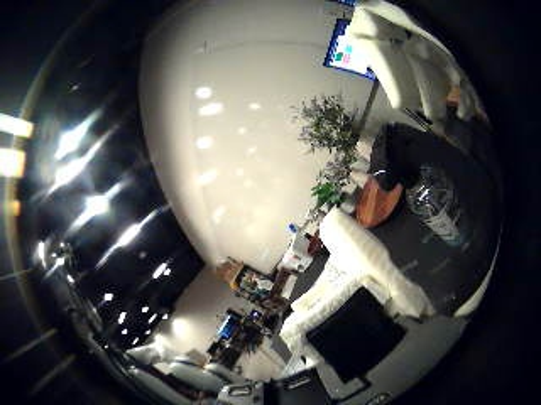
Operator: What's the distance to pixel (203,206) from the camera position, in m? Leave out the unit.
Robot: 1.946
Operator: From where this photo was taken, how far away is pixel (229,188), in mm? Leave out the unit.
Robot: 1353
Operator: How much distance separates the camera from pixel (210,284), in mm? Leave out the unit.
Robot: 4855
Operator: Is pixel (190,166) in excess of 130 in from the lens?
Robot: no
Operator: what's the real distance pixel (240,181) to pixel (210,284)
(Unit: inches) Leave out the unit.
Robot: 234.9
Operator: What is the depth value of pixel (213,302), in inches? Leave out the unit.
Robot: 165.7
